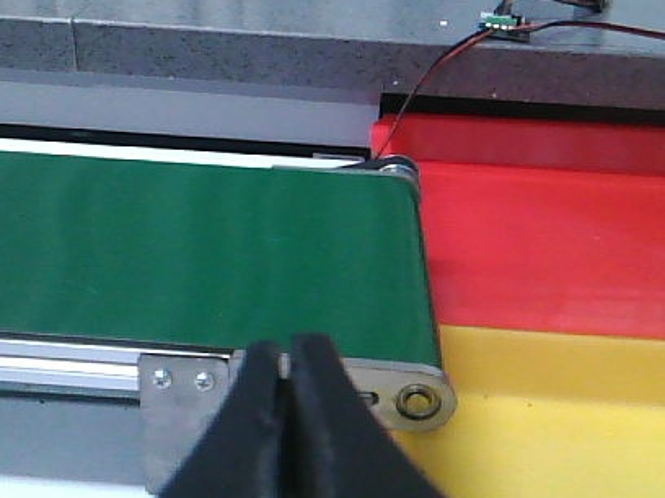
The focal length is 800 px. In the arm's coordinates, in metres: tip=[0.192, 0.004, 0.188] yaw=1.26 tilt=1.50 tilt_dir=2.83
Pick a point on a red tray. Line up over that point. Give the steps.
Red tray: pixel (615, 235)
Spot straight below the gripper: below the image
Gap right in the image ≈ 0.204 m
Gap up in the image ≈ 0.358 m
Image right, in the arm's axes = (cos(yaw), sin(yaw)) = (cos(1.26), sin(1.26)) = (0.306, 0.952)
Image up, in the arm's axes = (-sin(yaw), cos(yaw)) = (-0.952, 0.306)
Move = gap right × image right + gap up × image up = 0.204 × (0.306, 0.952) + 0.358 × (-0.952, 0.306) = (-0.278, 0.304) m
Goal = tip + move = (0.192, 0.004) + (-0.278, 0.304) = (-0.086, 0.308) m
Distance to move = √((-0.278)² + 0.304²) = 0.412 m
Lined up before the move (within 0.02 m)? 0.412 ≥ 0.02, so no
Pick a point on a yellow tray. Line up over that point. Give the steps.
Yellow tray: pixel (628, 463)
Spot straight below the gripper: below the image
Gap right in the image ≈ 0.141 m
Gap up in the image ≈ 0.168 m
Image right, in the arm's axes = (cos(yaw), sin(yaw)) = (cos(1.26), sin(1.26)) = (0.306, 0.952)
Image up, in the arm's axes = (-sin(yaw), cos(yaw)) = (-0.952, 0.306)
Move = gap right × image right + gap up × image up = 0.141 × (0.306, 0.952) + 0.168 × (-0.952, 0.306) = (-0.117, 0.186) m
Goal = tip + move = (0.192, 0.004) + (-0.117, 0.186) = (0.075, 0.190) m
Distance to move = √((-0.117)² + 0.186²) = 0.220 m
Lined up before the move (within 0.02 m)? 0.220 ≥ 0.02, so no
